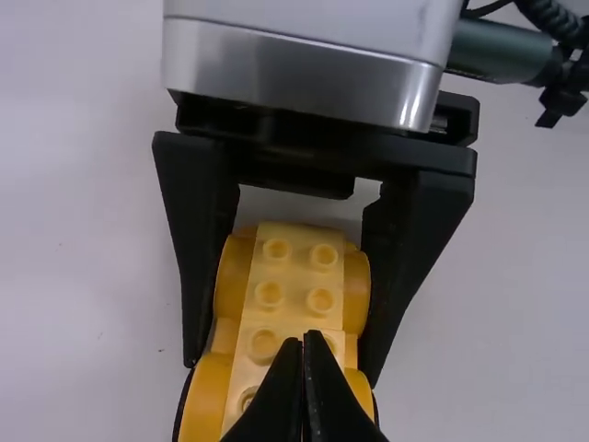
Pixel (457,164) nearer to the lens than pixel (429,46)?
no
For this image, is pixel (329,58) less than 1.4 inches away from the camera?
no
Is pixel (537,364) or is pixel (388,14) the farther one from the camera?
pixel (537,364)
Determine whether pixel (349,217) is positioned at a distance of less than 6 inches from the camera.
no
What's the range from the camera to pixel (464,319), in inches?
6.4 inches
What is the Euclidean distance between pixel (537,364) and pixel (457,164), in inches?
4.2 inches
